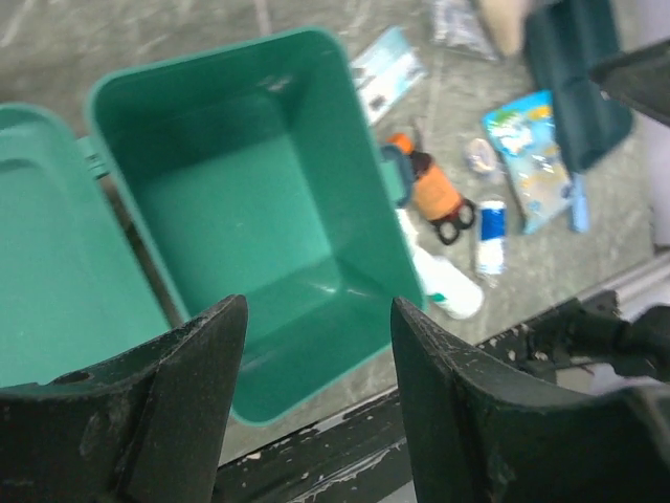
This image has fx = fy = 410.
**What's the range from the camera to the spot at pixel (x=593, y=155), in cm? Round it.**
56

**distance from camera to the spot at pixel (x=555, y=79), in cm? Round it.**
50

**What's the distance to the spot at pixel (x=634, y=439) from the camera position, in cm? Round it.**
3

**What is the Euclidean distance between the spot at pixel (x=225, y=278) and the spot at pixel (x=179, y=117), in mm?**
137

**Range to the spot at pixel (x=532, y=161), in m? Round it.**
0.49

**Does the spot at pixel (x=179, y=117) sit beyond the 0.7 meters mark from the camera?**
No.

